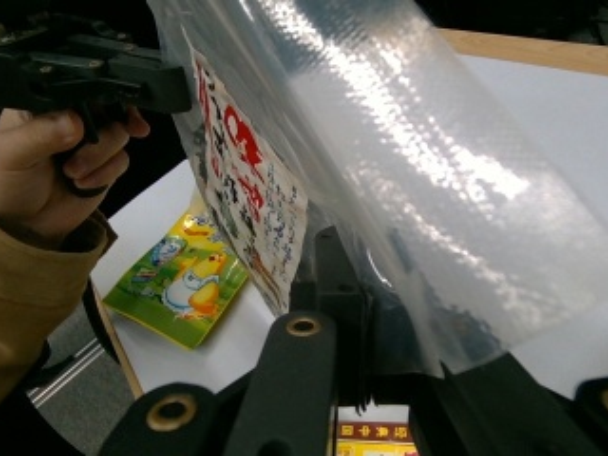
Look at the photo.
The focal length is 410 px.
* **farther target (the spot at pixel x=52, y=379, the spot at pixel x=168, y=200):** The spot at pixel x=52, y=379
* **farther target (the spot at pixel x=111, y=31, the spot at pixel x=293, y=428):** The spot at pixel x=111, y=31
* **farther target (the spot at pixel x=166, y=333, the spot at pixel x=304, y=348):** The spot at pixel x=166, y=333
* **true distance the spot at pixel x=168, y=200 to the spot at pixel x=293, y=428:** 51 centimeters
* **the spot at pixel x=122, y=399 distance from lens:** 119 centimeters
